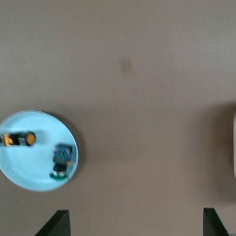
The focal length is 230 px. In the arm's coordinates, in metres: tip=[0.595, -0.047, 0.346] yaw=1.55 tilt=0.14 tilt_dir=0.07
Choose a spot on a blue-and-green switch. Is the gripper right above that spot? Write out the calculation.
Blue-and-green switch: at (62, 161)
Where the gripper would land: (145, 120)
Offset right in the picture ~ -0.184 m
Offset up in the picture ~ -0.081 m
Picture right, in the arm's axes = (cos(yaw), sin(yaw)) = (cos(1.55), sin(1.55)) = (0.021, 1.000)
Picture up, in the arm's axes = (-sin(yaw), cos(yaw)) = (-1.000, 0.021)
Move = offset right * picture right + offset up * picture up = -0.184 * (0.021, 1.000) + (-0.081) * (-1.000, 0.021) = (0.077, -0.186) m
Target = tip + move = (0.595, -0.047) + (0.077, -0.186) = (0.672, -0.233) m
Distance to move = sqrt(0.077**2 + (-0.186)**2) = 0.201 m
Lined up (within 0.02 m)? 0.201 >= 0.02, so no
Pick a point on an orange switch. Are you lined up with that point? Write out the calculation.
Orange switch: at (17, 139)
Where the gripper would land: (145, 120)
Offset right in the picture ~ -0.274 m
Offset up in the picture ~ -0.029 m
Picture right, in the arm's axes = (cos(yaw), sin(yaw)) = (cos(1.55), sin(1.55)) = (0.021, 1.000)
Picture up, in the arm's axes = (-sin(yaw), cos(yaw)) = (-1.000, 0.021)
Move = offset right * picture right + offset up * picture up = -0.274 * (0.021, 1.000) + (-0.029) * (-1.000, 0.021) = (0.023, -0.275) m
Target = tip + move = (0.595, -0.047) + (0.023, -0.275) = (0.618, -0.322) m
Distance to move = sqrt(0.023**2 + (-0.275)**2) = 0.276 m
Lined up (within 0.02 m)? 0.276 >= 0.02, so no
